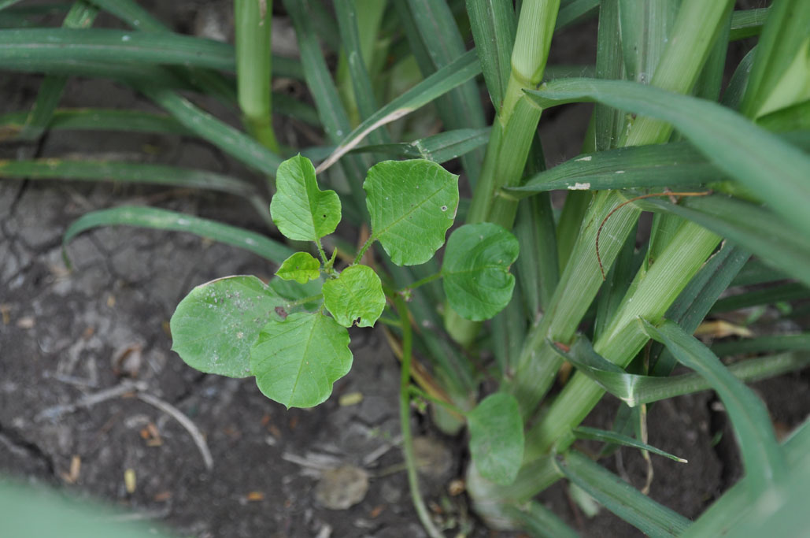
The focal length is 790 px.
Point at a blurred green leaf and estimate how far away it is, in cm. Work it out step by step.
Location: (223, 324)
Edges: (183, 360), (266, 284)
Size in pixels = √((266 − 183)² + (360 − 284)²) = 113 px
Real size ≈ 3.2 cm
Distance from the camera = focal length × real size ÷ size in pixels = 790 × 3.2 ÷ 113 = 22.4 cm
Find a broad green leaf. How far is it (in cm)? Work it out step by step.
Location: (179, 225)
Edges: (76, 219), (294, 251)
Size in pixels = √((294 − 76)² + (251 − 219)²) = 220 px
Real size ≈ 8.7 cm
Distance from the camera = focal length × real size ÷ size in pixels = 790 × 8.7 ÷ 220 = 31.2 cm
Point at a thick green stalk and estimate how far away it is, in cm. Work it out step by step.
Location: (623, 334)
Edges: (530, 460), (704, 228)
Size in pixels = √((704 − 530)² + (460 − 228)²) = 290 px
Real size ≈ 8.4 cm
Distance from the camera = focal length × real size ÷ size in pixels = 790 × 8.4 ÷ 290 = 22.9 cm
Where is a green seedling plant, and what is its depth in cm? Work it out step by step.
Location: (334, 295)
Edges: (183, 359), (497, 225)
Size in pixels = √((497 − 183)² + (359 − 225)²) = 341 px
Real size ≈ 9.5 cm
Distance from the camera = focal length × real size ÷ size in pixels = 790 × 9.5 ÷ 341 = 22.0 cm
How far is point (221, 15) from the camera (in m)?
0.433
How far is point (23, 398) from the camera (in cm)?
35.4
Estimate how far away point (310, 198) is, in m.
0.213
